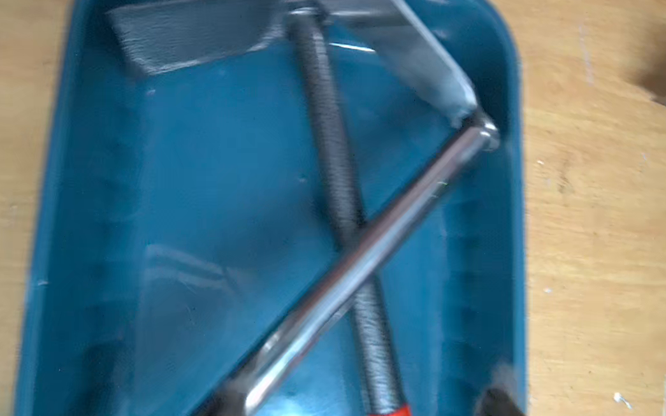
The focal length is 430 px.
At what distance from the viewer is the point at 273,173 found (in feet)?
0.95

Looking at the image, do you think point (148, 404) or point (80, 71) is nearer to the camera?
point (80, 71)

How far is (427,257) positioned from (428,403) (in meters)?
0.09

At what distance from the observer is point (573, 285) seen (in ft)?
1.08

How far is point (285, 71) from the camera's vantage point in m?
0.29

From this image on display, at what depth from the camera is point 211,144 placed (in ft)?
0.94

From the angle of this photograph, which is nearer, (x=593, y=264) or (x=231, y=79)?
(x=231, y=79)

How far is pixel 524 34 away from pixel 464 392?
10.05 inches

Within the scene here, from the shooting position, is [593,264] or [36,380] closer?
[36,380]

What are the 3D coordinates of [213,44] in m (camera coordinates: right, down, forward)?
(-0.072, -0.095, 0.258)

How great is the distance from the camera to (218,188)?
11.27 inches

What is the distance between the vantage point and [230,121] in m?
0.29

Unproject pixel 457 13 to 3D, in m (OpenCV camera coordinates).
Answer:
(0.079, -0.114, 0.255)

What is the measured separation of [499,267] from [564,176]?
0.12m

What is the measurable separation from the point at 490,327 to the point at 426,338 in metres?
0.05

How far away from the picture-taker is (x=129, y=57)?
0.26m

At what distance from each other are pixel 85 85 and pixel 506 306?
25.7cm

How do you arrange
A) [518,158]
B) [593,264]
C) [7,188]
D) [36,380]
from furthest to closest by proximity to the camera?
[593,264]
[7,188]
[518,158]
[36,380]

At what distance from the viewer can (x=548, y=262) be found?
325mm

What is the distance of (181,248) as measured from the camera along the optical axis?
0.28m

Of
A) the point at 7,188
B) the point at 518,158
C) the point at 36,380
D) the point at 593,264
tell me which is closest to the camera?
the point at 36,380

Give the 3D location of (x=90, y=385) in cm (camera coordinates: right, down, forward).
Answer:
(-13.1, 8.8, 24.7)

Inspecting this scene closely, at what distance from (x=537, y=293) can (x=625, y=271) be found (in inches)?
3.12
